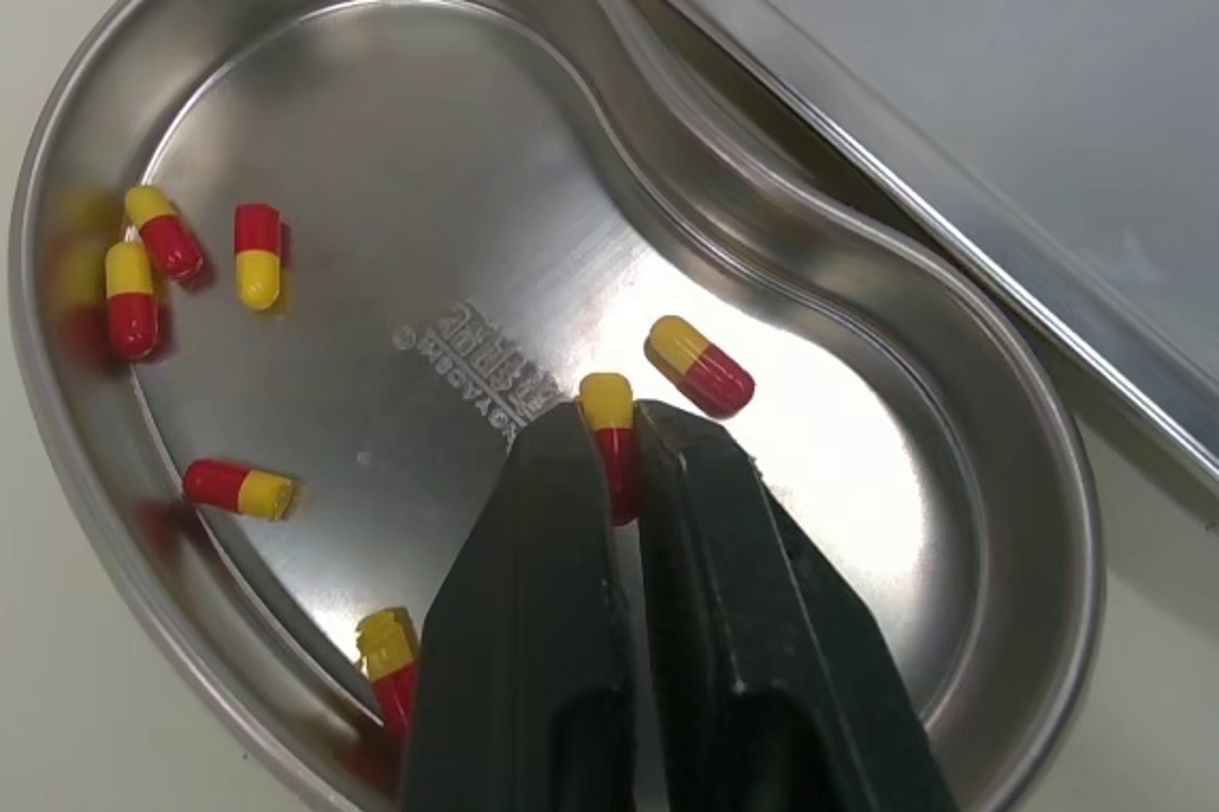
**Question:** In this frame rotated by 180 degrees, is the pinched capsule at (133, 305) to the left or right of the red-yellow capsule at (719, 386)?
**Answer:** right

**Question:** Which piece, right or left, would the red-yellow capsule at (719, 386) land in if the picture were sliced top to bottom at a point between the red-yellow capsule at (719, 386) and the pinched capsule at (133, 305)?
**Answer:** right

